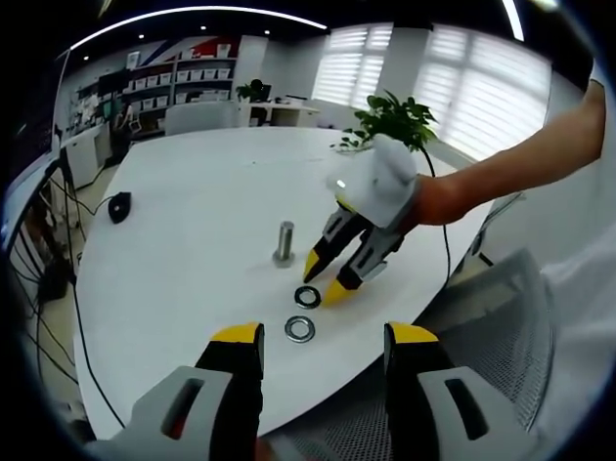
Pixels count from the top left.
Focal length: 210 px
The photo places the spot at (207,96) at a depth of 3231 millimeters.
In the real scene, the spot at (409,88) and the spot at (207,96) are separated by 3723 millimeters, point to point.
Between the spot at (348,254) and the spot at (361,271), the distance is 128 millimeters.
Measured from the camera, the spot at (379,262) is 215 millimeters away.
